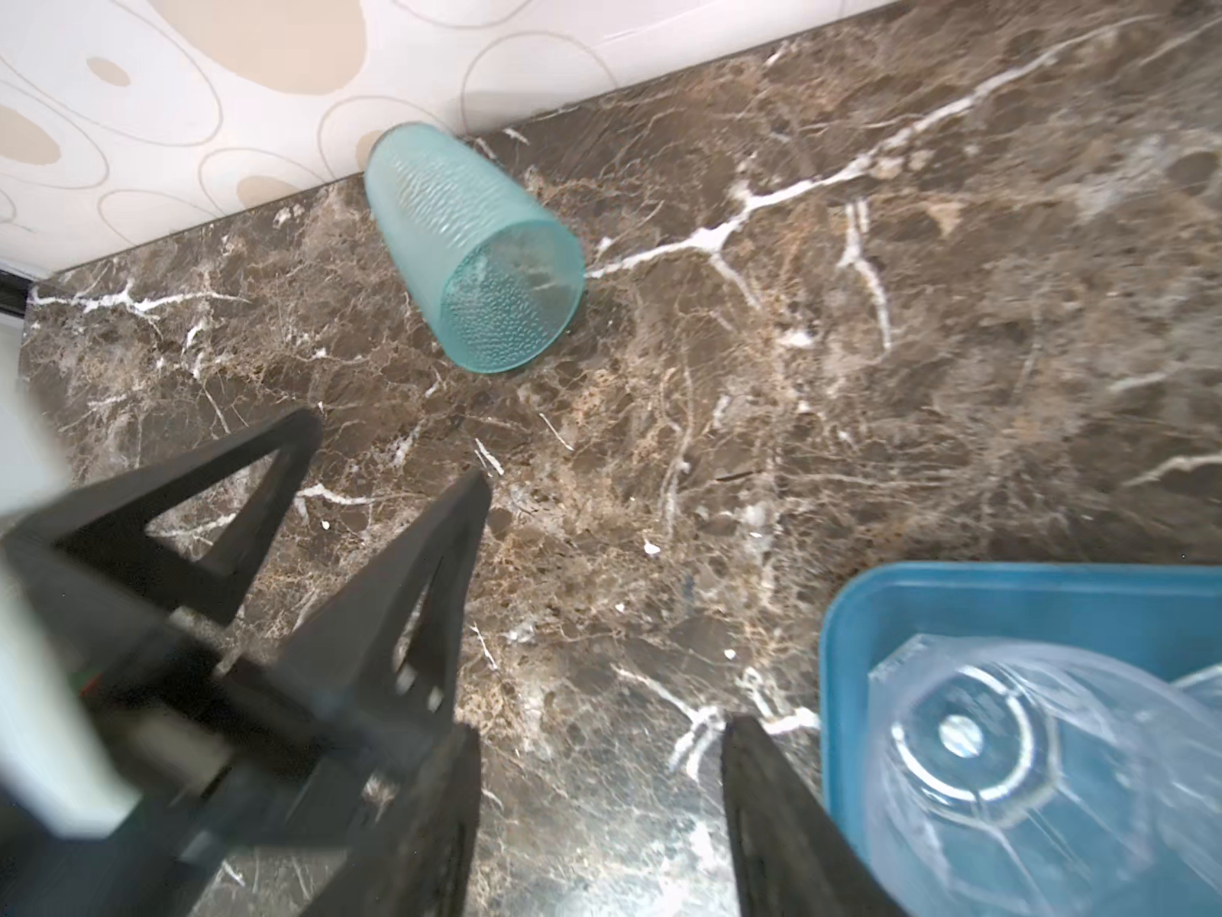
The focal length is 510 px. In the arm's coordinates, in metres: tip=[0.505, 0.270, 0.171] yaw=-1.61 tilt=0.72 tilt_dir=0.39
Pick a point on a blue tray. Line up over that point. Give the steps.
Blue tray: pixel (1171, 619)
Spot straight below the gripper: (716, 633)
Error right in the picture: about 0.163 m
Error up in the picture: about 0.013 m
Picture right, in the arm's axes = (cos(yaw), sin(yaw)) = (cos(-1.61), sin(-1.61)) = (-0.039, -0.999)
Picture up, in the arm's axes = (-sin(yaw), cos(yaw)) = (0.999, -0.039)
Move = error right * picture right + error up * picture up = 0.163 * (-0.039, -0.999) + 0.013 * (0.999, -0.039) = (0.007, -0.163) m
Goal = tip + move = (0.505, 0.270) + (0.007, -0.163) = (0.512, 0.107) m
Length of the move = sqrt(0.007^2 + (-0.163)^2) = 0.163 m
Already lined up (within 0.02 m)? 0.163 >= 0.02, so no
